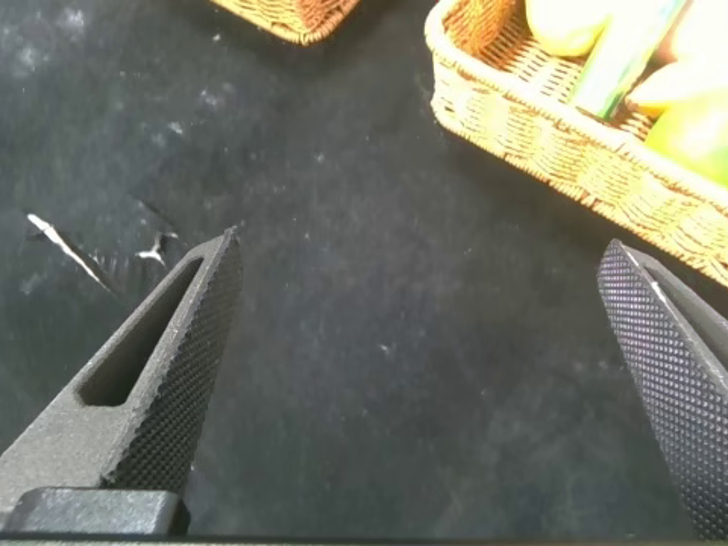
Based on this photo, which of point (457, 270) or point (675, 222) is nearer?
point (675, 222)

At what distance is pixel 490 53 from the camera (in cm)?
34.1

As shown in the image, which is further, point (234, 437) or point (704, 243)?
point (234, 437)

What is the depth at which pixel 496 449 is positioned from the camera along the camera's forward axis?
0.257 metres

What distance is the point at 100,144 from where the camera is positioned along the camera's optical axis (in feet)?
1.277

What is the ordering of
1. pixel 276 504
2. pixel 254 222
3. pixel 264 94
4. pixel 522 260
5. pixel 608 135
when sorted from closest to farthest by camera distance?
pixel 608 135 → pixel 276 504 → pixel 522 260 → pixel 254 222 → pixel 264 94

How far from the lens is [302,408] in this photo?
28.7 centimetres

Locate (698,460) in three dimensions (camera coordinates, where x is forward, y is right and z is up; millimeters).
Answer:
(85, 60, -34)

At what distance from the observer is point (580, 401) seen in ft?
0.844

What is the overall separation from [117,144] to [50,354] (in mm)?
163

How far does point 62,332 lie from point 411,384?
23.5 centimetres

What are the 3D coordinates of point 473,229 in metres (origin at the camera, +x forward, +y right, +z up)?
(0.304, 0.068, 0.027)

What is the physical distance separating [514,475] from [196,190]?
0.912 ft

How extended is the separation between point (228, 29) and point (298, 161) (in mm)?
151

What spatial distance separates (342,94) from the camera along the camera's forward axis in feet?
1.187

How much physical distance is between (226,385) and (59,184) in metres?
0.216

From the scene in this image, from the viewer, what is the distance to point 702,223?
23.8 cm

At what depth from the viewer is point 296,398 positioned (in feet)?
0.951

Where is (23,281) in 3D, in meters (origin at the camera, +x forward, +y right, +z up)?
(0.355, -0.240, -0.006)

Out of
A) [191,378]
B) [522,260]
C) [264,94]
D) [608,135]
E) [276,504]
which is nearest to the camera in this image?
[191,378]

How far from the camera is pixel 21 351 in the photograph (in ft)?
1.097

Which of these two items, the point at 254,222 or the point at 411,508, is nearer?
the point at 411,508

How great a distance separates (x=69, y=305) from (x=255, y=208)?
0.143 m
